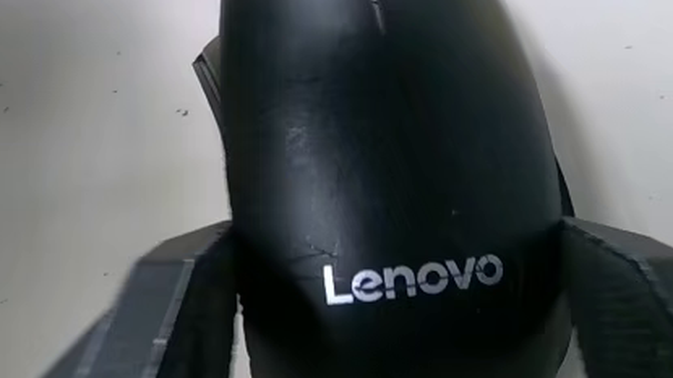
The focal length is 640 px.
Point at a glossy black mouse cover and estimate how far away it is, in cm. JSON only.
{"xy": [393, 167], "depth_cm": 9.1}
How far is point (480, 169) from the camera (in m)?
0.093
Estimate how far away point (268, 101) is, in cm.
10.3
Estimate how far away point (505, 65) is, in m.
0.109
